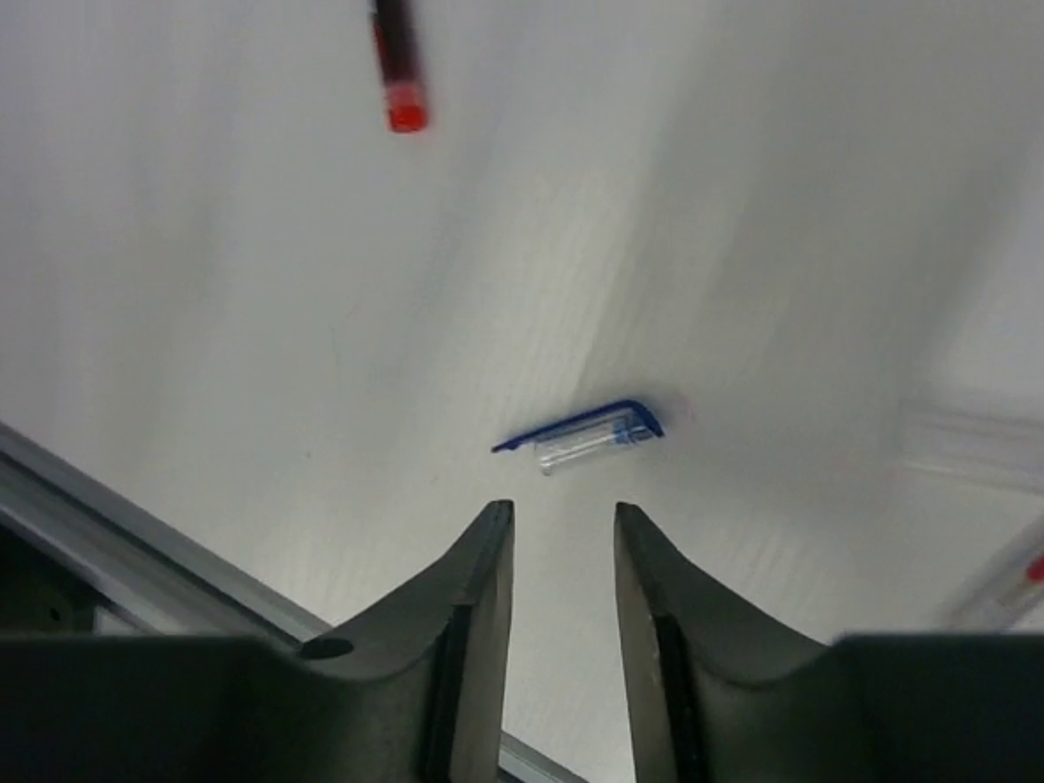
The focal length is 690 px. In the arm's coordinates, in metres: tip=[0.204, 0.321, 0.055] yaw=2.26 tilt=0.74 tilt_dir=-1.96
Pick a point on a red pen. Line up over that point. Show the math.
Red pen: at (394, 36)
Going straight down, the gripper lands at: (626, 468)
Error right in the picture ≈ -0.061 m
Error up in the picture ≈ 0.112 m
Picture right, in the arm's axes = (cos(yaw), sin(yaw)) = (cos(2.26), sin(2.26)) = (-0.636, 0.772)
Picture up, in the arm's axes = (-sin(yaw), cos(yaw)) = (-0.772, -0.636)
Move = error right × picture right + error up × picture up = -0.061 × (-0.636, 0.772) + 0.112 × (-0.772, -0.636) = (-0.048, -0.118) m
New position = tip + move = (0.204, 0.321) + (-0.048, -0.118) = (0.156, 0.203) m
Length of the move = √((-0.048)² + (-0.118)²) = 0.127 m
Lined up before moving (within 0.02 m)? 0.127 ≥ 0.02, so no
